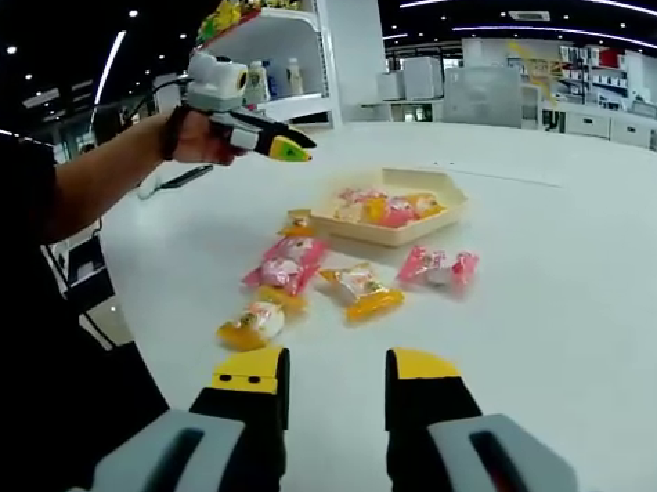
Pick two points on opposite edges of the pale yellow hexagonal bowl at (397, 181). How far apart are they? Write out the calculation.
Real size ~ 19.0 cm
Opposite edges: (313, 207), (464, 207)
Apparent size = 464 - 313 = 151 px
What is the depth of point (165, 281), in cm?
30.7
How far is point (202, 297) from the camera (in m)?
0.274
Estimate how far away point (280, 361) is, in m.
0.085
